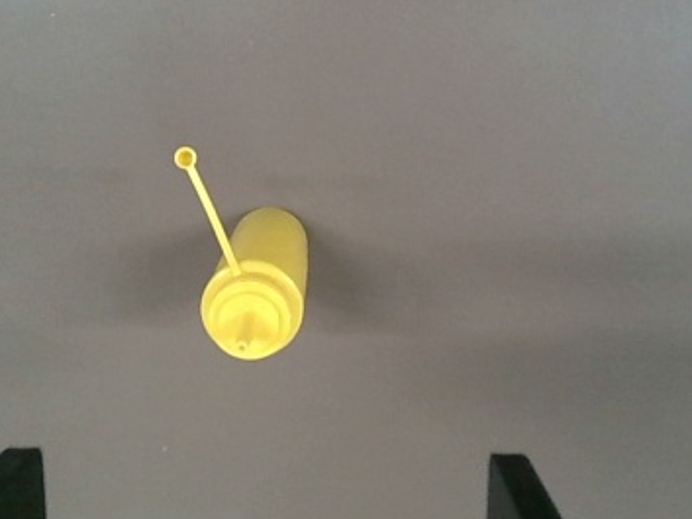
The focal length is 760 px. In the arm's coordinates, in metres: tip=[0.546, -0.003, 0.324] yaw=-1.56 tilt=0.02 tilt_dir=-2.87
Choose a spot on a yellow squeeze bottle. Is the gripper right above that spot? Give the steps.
Yellow squeeze bottle: at (253, 294)
Going straight down, the gripper lands at: (295, 246)
Gap right in the image ≈ -0.018 m
Gap up in the image ≈ -0.009 m
Image right, in the arm's axes = (cos(yaw), sin(yaw)) = (cos(-1.56), sin(-1.56)) = (0.011, -1.000)
Image up, in the arm's axes = (-sin(yaw), cos(yaw)) = (1.000, 0.011)
Move = gap right × image right + gap up × image up = -0.018 × (0.011, -1.000) + (-0.009) × (1.000, 0.011) = (-0.009, 0.018) m
Target = tip + move = (0.546, -0.003) + (-0.009, 0.018) = (0.537, 0.015) m
Length of the move = √((-0.009)² + 0.018²) = 0.02012 m
Lined up (within 0.02 m)? 0.02012 ≥ 0.02, so no
